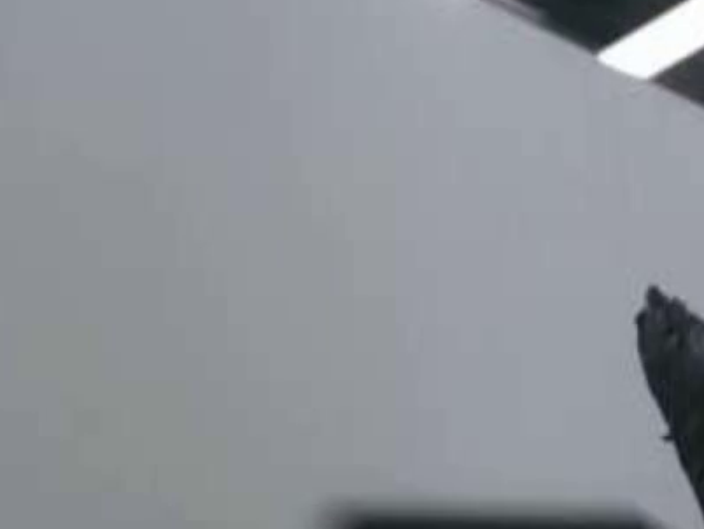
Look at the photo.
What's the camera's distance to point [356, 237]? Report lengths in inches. 84.9 inches
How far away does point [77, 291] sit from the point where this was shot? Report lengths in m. 1.650 metres
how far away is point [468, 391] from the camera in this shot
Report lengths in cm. 230.8 centimetres
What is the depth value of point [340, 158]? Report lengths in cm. 217.2 centimetres
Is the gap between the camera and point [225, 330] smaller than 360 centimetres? Yep
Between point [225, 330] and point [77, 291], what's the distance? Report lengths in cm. 34.6 centimetres
